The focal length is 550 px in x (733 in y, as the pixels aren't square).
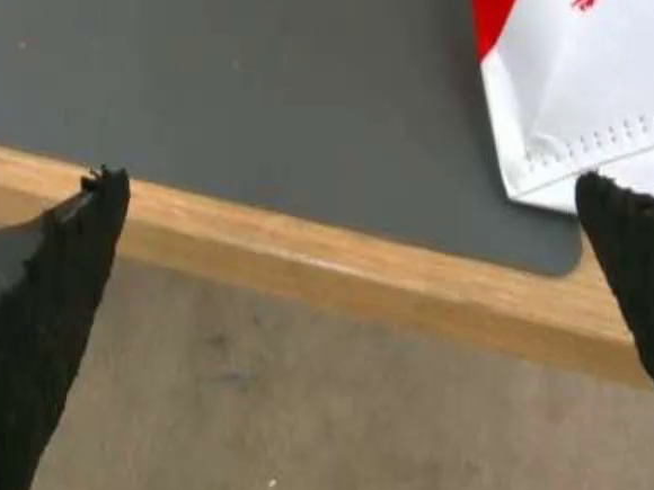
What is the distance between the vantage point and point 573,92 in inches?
7.68

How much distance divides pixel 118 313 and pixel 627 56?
943 mm

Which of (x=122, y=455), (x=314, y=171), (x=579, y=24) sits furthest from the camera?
(x=122, y=455)

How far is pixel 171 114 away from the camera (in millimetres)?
248

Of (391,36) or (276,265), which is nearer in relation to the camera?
(276,265)

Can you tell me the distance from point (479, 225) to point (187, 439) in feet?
2.556

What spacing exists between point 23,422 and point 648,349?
0.365 ft

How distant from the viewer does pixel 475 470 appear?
0.974m

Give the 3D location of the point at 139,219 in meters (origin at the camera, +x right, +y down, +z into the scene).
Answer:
(-0.075, -0.008, 0.218)

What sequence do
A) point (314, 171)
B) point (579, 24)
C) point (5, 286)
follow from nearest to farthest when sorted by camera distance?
point (5, 286) < point (579, 24) < point (314, 171)

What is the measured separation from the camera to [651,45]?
7.03 inches

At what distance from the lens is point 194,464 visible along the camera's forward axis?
0.904m

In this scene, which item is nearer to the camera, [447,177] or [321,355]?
[447,177]

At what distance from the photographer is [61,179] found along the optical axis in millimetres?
222

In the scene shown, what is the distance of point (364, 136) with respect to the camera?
10.12 inches

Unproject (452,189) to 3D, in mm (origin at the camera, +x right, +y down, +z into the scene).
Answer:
(56, -19, 247)

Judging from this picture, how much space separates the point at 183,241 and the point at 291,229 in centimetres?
4.4

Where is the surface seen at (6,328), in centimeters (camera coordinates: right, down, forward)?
(-4.9, 0.9, 8.2)

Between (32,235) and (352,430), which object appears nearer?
(32,235)

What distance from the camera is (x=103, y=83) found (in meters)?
0.250

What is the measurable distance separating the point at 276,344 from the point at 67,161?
0.797 m

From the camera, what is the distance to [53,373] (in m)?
0.094

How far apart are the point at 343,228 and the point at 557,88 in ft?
0.296
